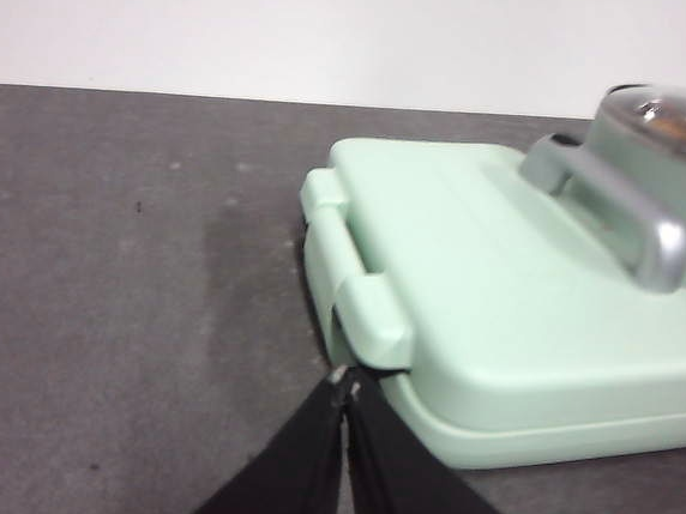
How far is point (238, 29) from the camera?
65.9cm

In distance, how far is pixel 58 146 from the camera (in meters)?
0.523

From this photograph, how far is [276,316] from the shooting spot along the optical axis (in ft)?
1.199

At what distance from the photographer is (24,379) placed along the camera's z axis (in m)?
0.297

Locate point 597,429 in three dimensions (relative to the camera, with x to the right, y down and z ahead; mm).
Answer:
(119, 81, 255)

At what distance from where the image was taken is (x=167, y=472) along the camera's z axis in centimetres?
26.4

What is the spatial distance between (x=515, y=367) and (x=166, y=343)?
20.7 cm

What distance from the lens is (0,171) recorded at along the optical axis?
0.471 m

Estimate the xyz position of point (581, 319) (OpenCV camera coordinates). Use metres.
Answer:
(0.116, 0.030, 0.265)

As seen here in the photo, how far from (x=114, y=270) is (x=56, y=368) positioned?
0.093 meters

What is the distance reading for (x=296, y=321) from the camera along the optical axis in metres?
0.365

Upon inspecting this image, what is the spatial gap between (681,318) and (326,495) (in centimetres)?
25.3

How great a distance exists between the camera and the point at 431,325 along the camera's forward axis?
249mm

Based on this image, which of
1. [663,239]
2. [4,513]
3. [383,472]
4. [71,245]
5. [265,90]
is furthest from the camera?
[265,90]

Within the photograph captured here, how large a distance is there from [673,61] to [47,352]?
2.976 ft

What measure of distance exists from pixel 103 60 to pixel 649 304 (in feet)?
2.043

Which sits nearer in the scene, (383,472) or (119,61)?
(383,472)

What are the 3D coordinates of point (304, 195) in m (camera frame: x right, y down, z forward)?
(-0.027, -0.042, 0.375)

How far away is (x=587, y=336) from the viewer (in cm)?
25.5

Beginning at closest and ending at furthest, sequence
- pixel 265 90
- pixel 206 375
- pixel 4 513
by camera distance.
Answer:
1. pixel 4 513
2. pixel 206 375
3. pixel 265 90

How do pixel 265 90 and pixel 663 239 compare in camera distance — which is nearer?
pixel 663 239

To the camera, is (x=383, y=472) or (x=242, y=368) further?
(x=242, y=368)

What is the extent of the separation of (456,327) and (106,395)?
19.0 centimetres
